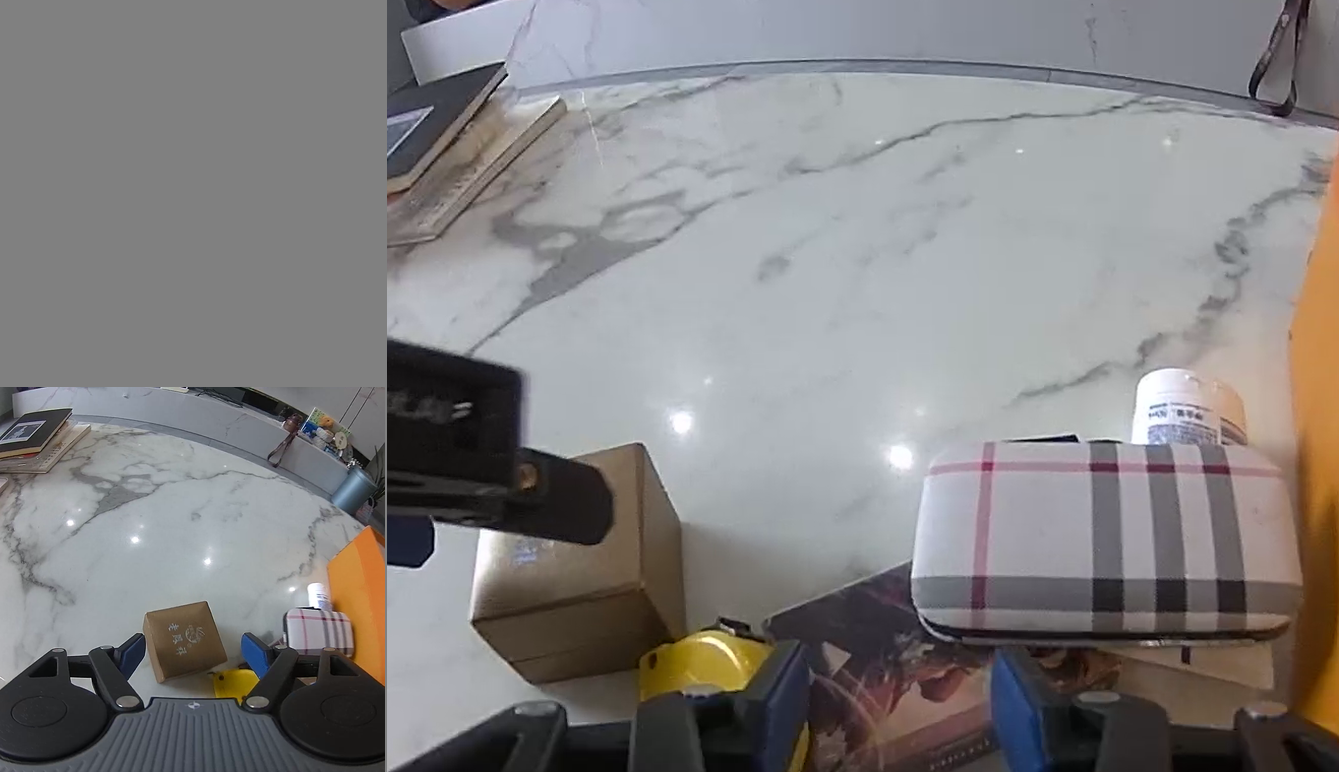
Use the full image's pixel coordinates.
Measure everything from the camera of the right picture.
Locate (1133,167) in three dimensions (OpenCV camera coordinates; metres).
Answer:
(0.157, -0.133, 0.417)

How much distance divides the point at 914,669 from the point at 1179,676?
0.08m

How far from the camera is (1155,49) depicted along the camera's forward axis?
4.789 ft

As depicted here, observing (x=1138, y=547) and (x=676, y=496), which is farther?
(x=676, y=496)

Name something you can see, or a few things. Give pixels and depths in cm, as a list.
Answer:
- picture card (905, 691): 18.4 cm

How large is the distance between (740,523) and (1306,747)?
211mm

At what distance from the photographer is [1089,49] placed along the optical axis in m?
1.52

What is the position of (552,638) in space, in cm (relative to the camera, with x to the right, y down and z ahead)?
(-9.2, 7.2, 20.2)

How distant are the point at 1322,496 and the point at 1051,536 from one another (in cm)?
9.9

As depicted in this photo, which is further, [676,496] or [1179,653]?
[676,496]

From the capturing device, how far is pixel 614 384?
0.32 metres

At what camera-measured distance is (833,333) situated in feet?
1.08

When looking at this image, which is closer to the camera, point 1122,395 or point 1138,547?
point 1138,547

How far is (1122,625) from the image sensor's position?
0.562ft

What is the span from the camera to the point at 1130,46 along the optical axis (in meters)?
1.48

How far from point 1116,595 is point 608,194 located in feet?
1.34

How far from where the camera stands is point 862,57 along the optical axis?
1.70 metres

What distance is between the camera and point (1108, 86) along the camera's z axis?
151.3 centimetres
